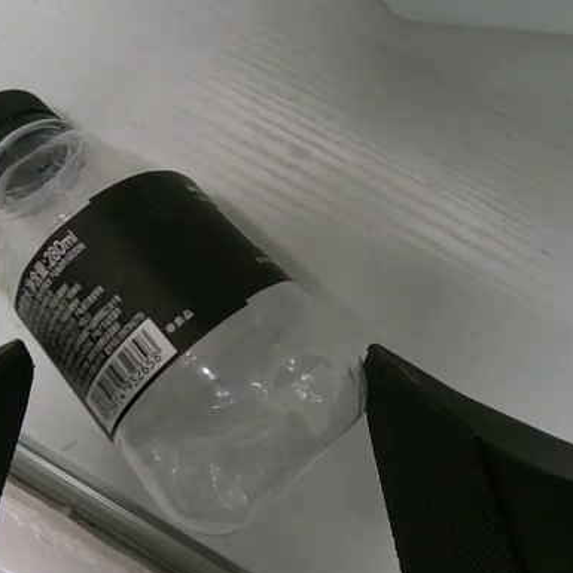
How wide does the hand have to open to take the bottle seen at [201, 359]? Approx. 5.5 centimetres
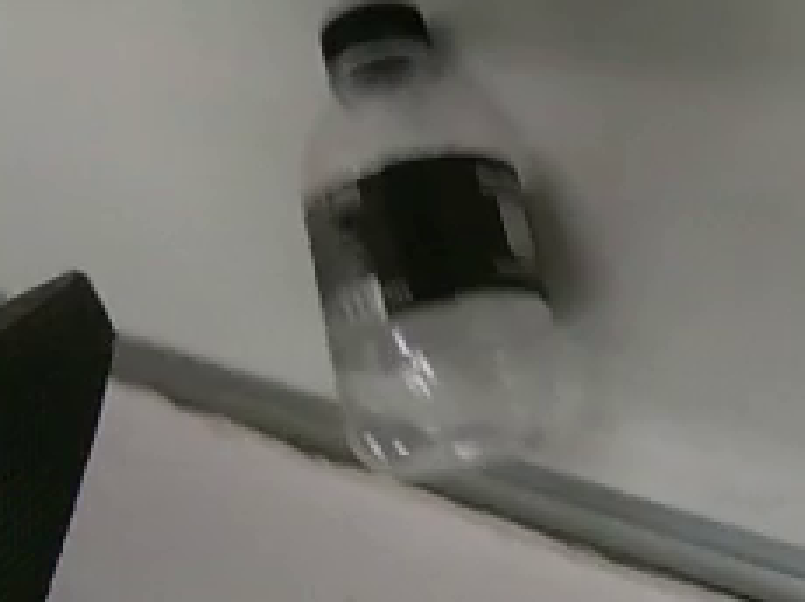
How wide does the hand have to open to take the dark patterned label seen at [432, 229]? Approx. 3.9 centimetres
